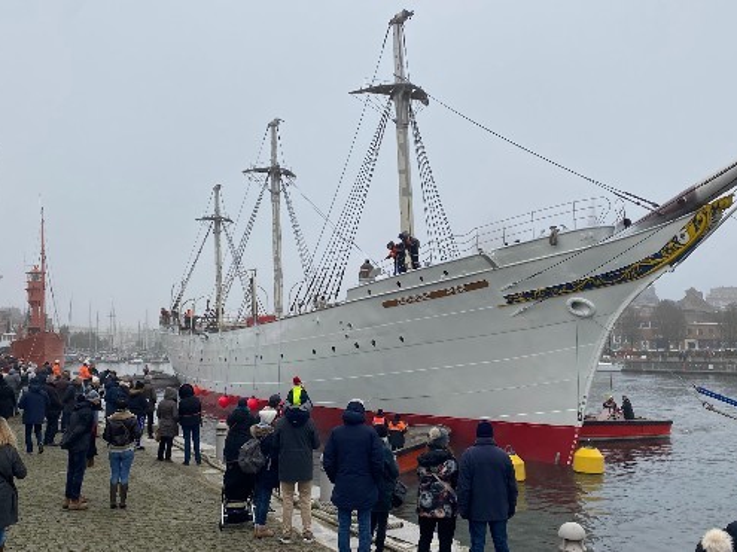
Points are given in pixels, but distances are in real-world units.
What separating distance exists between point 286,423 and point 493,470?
2627 mm

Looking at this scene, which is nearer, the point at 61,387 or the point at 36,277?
the point at 61,387

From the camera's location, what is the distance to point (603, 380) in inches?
3041

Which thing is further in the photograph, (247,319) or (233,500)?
(247,319)

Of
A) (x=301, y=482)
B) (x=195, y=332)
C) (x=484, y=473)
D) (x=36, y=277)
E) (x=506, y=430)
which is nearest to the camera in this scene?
(x=484, y=473)

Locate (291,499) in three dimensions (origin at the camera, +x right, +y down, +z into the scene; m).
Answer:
(-0.93, 2.68, 8.41)

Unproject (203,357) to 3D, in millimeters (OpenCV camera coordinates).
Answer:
(-9835, 4874, 41626)

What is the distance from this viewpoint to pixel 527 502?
15.3 metres

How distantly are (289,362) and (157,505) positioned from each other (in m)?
16.5

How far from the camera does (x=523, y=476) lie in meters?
17.2

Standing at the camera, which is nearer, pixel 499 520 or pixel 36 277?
pixel 499 520

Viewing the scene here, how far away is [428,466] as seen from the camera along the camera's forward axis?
24.1 ft

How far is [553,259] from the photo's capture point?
58.3 ft

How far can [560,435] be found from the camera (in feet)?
58.7

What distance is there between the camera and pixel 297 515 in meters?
9.75

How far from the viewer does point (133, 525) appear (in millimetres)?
8691

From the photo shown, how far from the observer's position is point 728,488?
1782cm

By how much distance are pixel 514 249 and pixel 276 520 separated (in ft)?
36.3

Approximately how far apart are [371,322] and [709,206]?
983 centimetres

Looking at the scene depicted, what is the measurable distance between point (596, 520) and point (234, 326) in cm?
2708

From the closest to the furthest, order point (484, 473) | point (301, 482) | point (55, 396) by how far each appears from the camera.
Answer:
point (484, 473) → point (301, 482) → point (55, 396)

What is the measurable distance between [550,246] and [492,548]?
29.6 ft

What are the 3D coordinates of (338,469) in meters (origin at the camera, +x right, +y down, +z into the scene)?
(-0.32, 2.05, 7.43)
